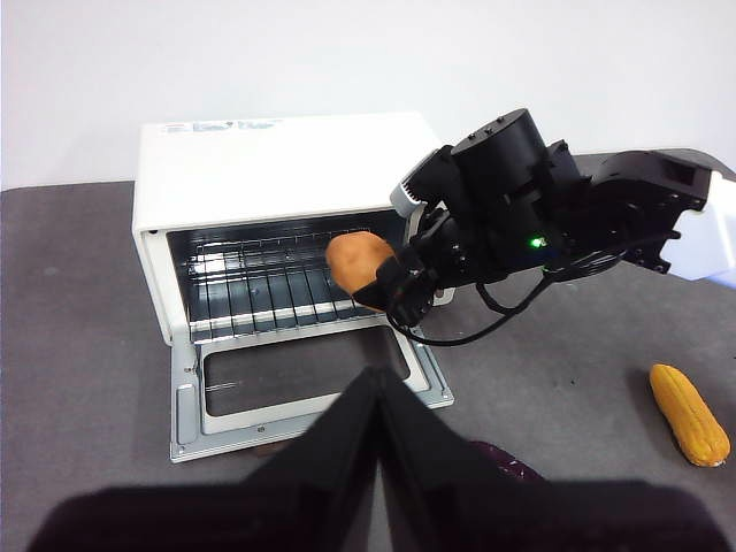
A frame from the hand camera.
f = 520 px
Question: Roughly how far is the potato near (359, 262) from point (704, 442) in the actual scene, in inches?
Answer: It's about 16.3 in.

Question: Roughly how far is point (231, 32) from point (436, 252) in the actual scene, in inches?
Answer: It's about 21.5 in.

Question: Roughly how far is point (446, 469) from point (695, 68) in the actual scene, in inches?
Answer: It's about 46.4 in.

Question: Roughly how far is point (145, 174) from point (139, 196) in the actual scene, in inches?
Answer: It's about 1.6 in.

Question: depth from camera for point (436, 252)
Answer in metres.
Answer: It's 0.434 m away.

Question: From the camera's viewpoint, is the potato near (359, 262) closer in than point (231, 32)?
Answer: yep

